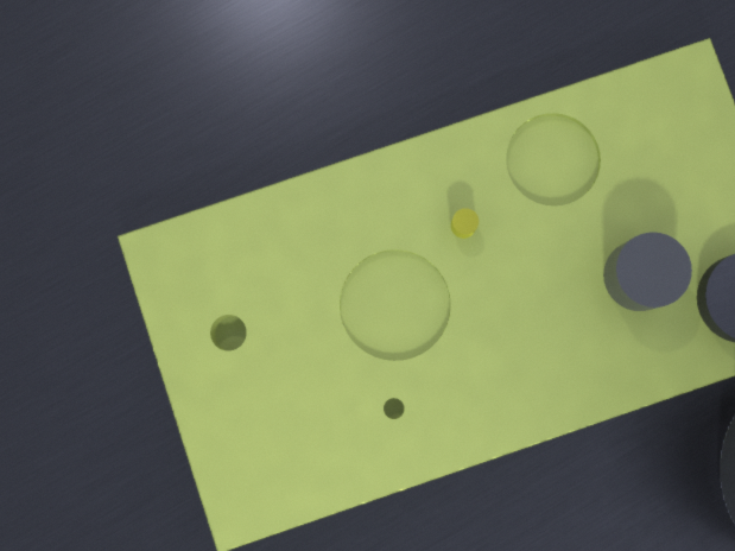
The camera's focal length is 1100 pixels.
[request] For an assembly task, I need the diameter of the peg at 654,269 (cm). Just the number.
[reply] 2.5
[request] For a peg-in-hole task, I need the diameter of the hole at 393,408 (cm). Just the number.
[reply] 0.7
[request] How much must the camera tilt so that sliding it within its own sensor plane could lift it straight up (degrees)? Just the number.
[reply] 85
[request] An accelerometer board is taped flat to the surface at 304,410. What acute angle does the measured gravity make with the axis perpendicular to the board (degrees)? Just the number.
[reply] 0
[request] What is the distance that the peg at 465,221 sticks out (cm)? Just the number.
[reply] 1.1
